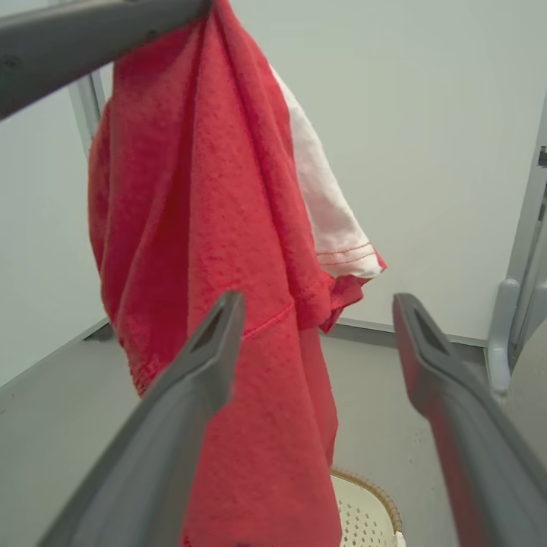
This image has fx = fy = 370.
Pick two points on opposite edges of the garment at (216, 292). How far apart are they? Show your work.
Physical size ≈ 11.8 cm
Endpoints: (114, 327), (367, 242)
Size in the image = √((367 − 114)² + (327 − 242)²) = 267 px
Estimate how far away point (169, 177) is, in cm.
14.1
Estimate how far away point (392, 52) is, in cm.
67.1
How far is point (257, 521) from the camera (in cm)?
14.9
